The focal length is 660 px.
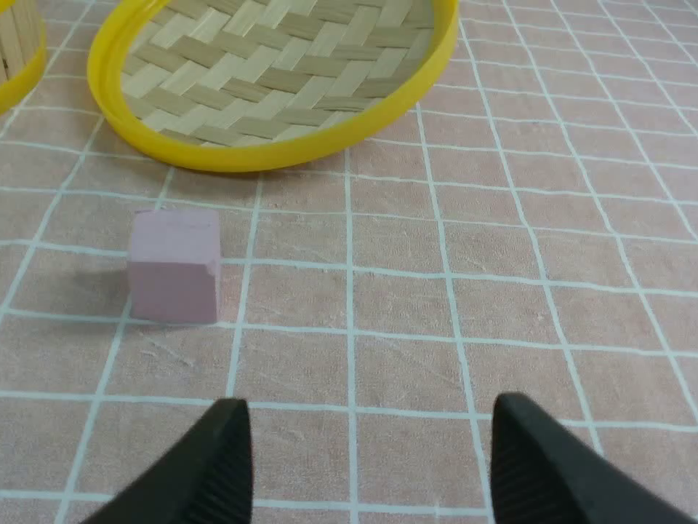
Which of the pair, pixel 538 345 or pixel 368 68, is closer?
pixel 538 345

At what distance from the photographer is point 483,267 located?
327mm

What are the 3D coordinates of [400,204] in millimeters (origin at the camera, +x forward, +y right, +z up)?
(360, 28, 32)

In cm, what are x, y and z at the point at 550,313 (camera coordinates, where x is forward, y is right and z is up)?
(30.9, 9.4, -2.4)

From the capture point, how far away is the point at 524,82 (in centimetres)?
48.2

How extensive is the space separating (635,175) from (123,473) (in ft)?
1.09

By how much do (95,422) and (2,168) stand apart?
174 millimetres

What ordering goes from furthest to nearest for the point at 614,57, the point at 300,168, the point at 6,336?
1. the point at 614,57
2. the point at 300,168
3. the point at 6,336

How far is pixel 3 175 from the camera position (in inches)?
13.46

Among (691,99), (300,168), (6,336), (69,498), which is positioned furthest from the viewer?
(691,99)

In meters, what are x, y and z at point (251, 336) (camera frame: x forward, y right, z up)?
(0.280, -0.042, -0.032)

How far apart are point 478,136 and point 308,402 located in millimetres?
233

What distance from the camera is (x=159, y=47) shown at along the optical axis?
430 mm

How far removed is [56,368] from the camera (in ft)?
0.84

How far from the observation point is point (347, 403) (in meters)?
0.26

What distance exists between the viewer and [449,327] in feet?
0.97

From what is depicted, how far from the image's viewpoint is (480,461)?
9.70 inches

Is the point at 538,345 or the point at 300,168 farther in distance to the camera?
the point at 300,168

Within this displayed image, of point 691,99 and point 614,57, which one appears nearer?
point 691,99

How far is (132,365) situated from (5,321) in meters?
0.06

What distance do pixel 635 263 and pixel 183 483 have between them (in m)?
0.31

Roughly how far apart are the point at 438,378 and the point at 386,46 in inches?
8.21

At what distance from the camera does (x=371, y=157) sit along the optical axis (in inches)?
15.37
